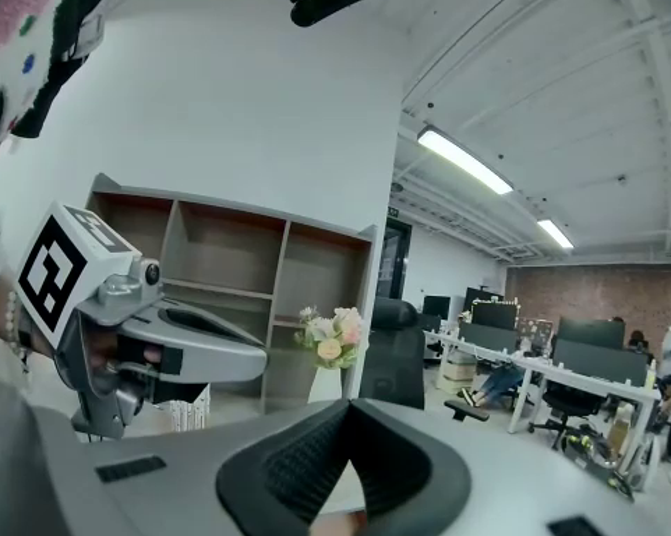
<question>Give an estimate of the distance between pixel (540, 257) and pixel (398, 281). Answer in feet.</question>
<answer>About 11ft</answer>
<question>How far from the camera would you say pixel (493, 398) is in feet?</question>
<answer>About 6ft</answer>
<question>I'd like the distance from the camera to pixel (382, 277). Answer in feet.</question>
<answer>About 14ft</answer>
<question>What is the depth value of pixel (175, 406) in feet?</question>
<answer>About 1ft</answer>
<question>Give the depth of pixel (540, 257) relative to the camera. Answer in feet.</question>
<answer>About 12ft</answer>
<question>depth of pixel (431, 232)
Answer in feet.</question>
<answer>About 13ft</answer>
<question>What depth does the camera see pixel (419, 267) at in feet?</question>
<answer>About 13ft</answer>
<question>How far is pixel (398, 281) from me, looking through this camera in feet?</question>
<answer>About 13ft</answer>
